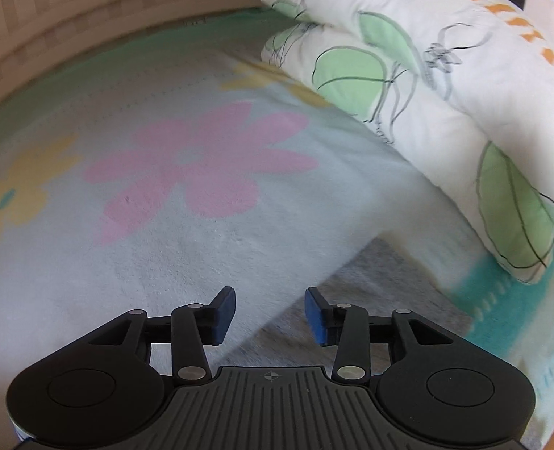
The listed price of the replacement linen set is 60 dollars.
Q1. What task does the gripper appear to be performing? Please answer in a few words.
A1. Handling a cloth on a bed

Q2. Camera distance of pixel x=413, y=364?
A2. 57mm.

Q3. Depth reading at the flowered blanket near x=186, y=251?
A3. 240mm.

Q4. In this picture, how far from the camera is pixel x=135, y=199?
A4. 274mm.

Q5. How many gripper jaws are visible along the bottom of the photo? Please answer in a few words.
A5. Two gripper jaws

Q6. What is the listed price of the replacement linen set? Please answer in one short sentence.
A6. The listed price of the replacement linen set is 60 dollars.

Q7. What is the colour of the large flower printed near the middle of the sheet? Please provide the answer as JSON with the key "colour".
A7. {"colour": "pink"}

